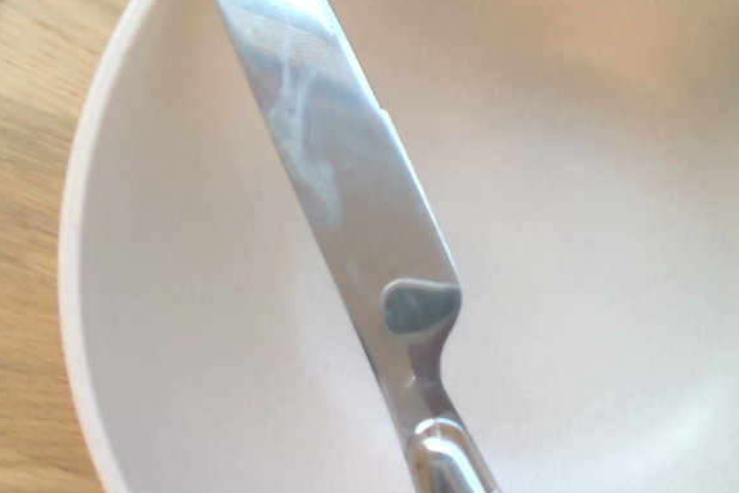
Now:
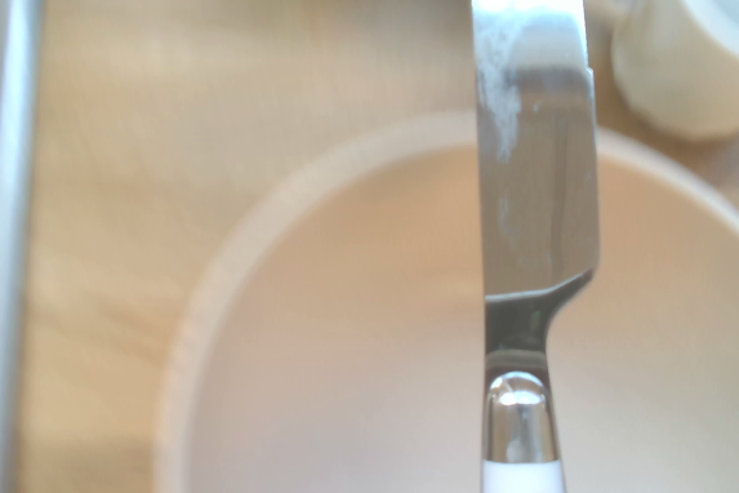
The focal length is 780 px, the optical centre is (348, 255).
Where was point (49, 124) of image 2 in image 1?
out of view
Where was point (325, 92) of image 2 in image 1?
out of view
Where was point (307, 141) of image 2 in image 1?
out of view
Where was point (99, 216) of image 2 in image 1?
out of view
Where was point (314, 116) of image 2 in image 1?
out of view
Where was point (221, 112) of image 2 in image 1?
out of view
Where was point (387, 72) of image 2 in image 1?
out of view
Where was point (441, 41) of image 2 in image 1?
out of view
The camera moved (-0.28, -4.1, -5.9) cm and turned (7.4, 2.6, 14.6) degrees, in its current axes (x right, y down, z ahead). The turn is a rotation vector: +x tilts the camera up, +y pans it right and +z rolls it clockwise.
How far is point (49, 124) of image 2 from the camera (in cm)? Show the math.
Same point in image 1: out of view, so can't triangulate
Estimated depth ~ 31.5 cm
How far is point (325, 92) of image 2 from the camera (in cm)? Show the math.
Same point in image 1: out of view, so can't triangulate
Estimated depth ~ 31.7 cm
